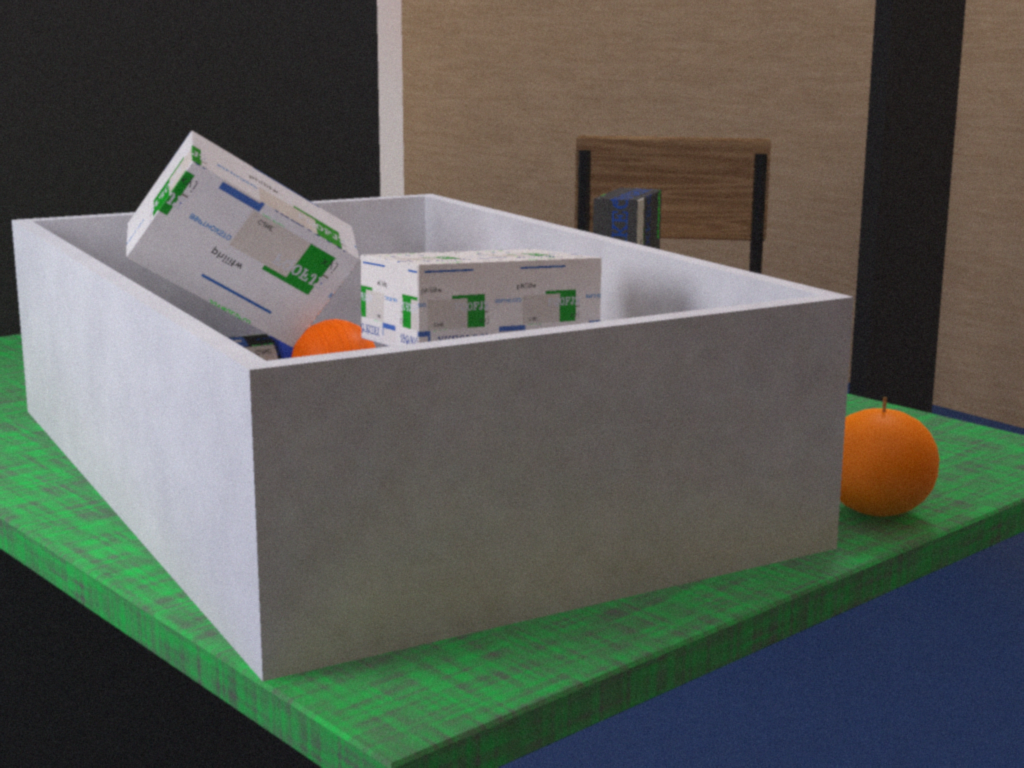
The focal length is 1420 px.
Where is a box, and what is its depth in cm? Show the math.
Location: (241, 240)
Opposite edges: (151, 189), (330, 297)
Size in the image = √((330 − 151)² + (297 − 189)²) = 209 px
True size ≈ 17.3 cm
Depth = focal length × true size / size in the image = 1420 × 17.3 / 209 = 117.5 cm
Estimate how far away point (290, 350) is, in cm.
126.6
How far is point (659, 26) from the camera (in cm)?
487.1
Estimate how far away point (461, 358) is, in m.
0.766
